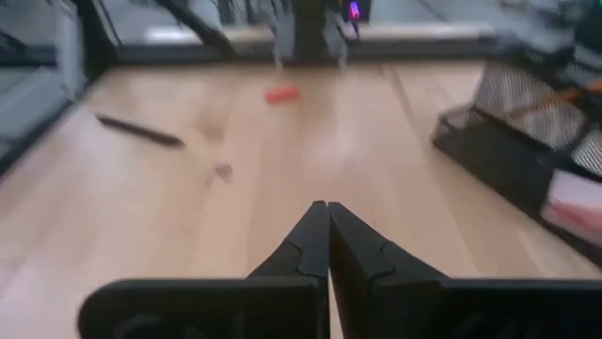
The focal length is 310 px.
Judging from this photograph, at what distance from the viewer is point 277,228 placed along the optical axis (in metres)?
0.279

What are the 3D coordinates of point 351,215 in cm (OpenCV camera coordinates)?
(1.5, 1.3, 8.9)

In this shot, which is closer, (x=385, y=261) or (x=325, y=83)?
(x=385, y=261)

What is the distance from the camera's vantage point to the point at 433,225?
27.9 cm

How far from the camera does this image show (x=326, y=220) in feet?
0.280

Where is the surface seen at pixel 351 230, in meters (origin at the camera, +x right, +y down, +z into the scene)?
(0.013, 0.016, 0.080)

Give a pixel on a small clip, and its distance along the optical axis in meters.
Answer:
(223, 171), 0.336 meters

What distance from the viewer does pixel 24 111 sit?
430 mm

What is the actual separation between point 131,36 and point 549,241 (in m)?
0.715

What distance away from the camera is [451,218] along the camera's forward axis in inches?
11.17

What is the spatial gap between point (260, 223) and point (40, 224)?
208mm

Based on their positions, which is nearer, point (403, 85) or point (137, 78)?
point (403, 85)

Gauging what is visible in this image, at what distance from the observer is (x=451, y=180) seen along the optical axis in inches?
12.60

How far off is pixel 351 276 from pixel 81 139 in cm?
42.9

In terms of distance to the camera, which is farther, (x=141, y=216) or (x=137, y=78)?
(x=137, y=78)

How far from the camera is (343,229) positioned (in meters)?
0.081

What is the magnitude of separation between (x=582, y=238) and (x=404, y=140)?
0.606ft

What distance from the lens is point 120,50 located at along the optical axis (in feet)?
1.795
